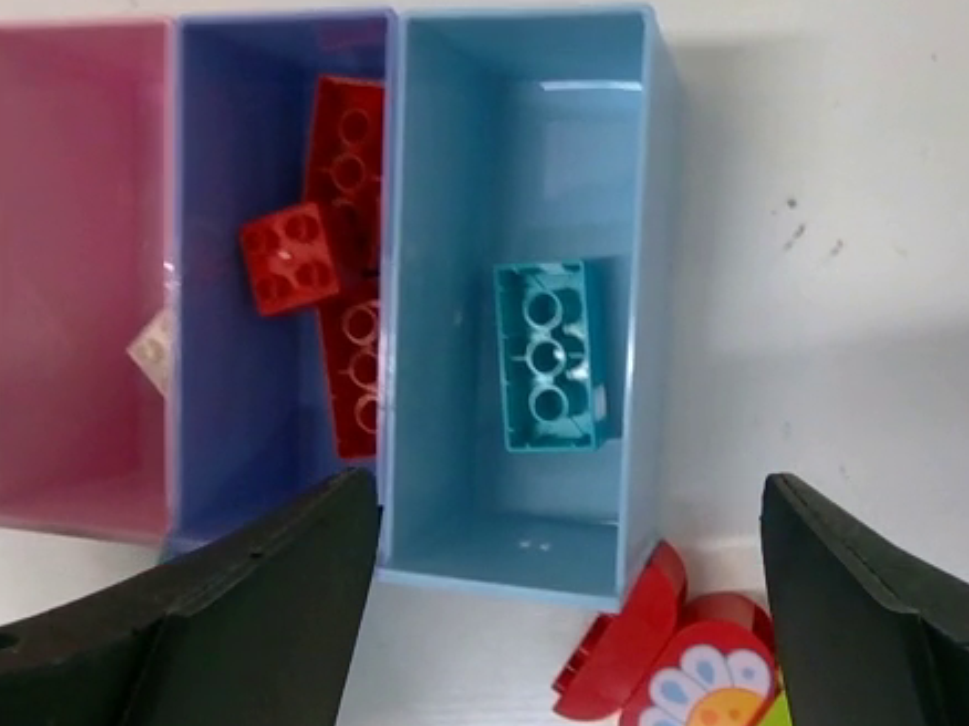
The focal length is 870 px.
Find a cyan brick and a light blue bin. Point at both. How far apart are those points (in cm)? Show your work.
Cyan brick: at (547, 355), depth ~ 29.5 cm
Light blue bin: at (538, 102), depth ~ 31.0 cm
Difference across the image ~ 9.1 cm
Depth difference = 31.0 - 29.5 = 1.5 cm
Total distance = sqrt(difference across the image**2 + depth difference**2) = sqrt(9.1**2 + 1.5**2) = 9.2 cm
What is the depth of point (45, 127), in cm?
29.9
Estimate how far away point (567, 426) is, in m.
0.295
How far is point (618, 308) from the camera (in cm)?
30.5
